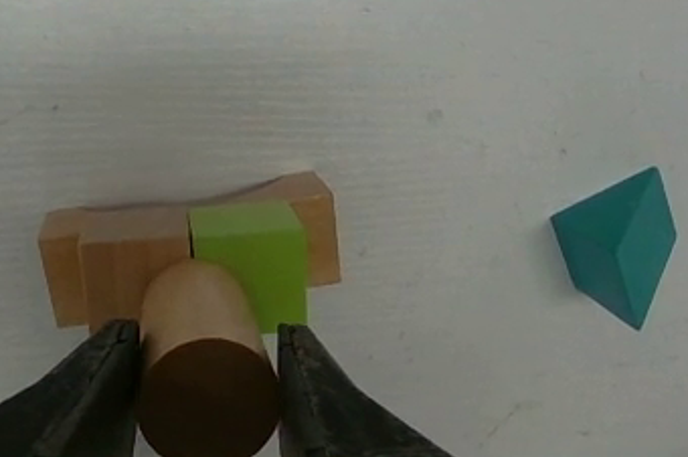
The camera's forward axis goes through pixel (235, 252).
**State the position of the tan cylinder relative to the fingertips of the gripper as x, y, z values in centimetres, with the camera axes being x right, y down, z forward.**
0.1, 0.6, -1.8

